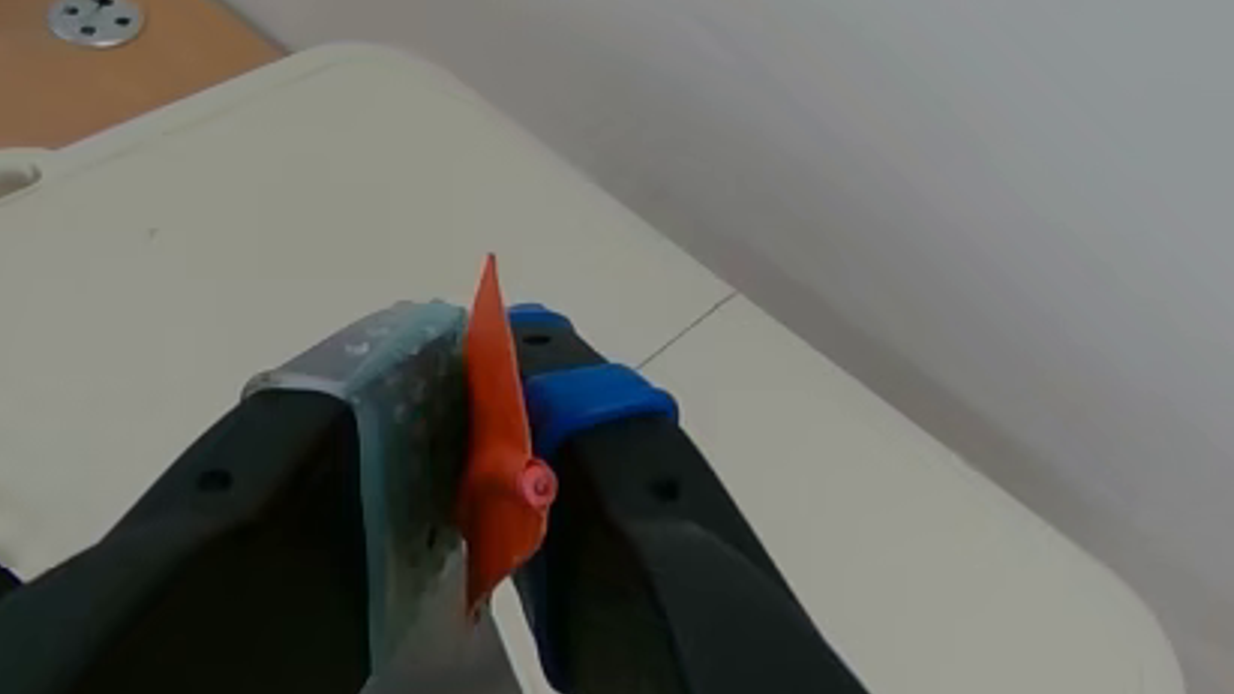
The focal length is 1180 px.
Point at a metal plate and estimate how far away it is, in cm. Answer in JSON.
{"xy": [85, 25], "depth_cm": 95.8}
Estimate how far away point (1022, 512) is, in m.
0.537
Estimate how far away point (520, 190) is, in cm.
61.1
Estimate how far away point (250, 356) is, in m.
0.509
